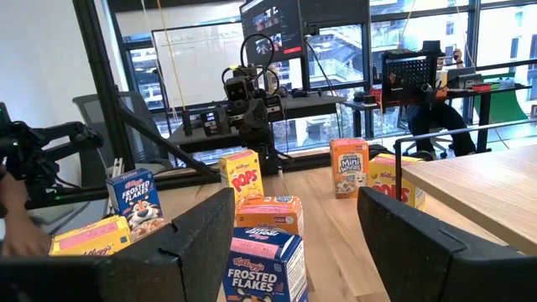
> How much should the claw move across and up or down to aim at the yellow cereal box located at (101,238)?
left 7.9 in and down 5.5 in
> Distance from the jaw tips to the yellow cereal box located at (101,238) along the approach axis?
about 5.9 in
